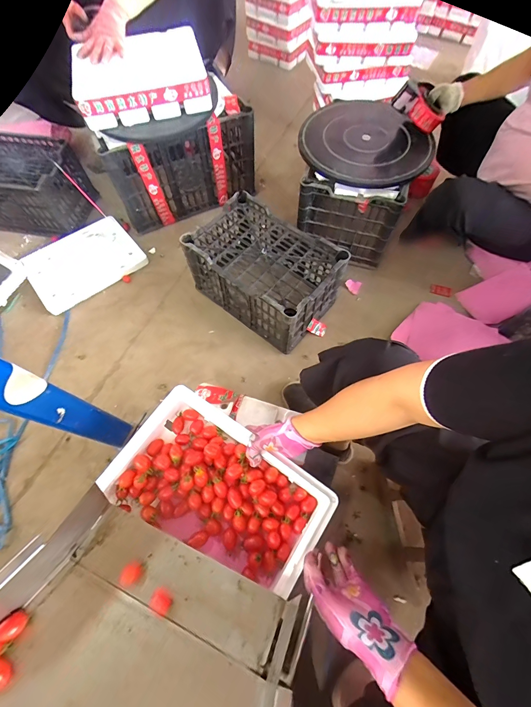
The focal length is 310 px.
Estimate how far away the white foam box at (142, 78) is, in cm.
85.6
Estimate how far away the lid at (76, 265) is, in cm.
104.9
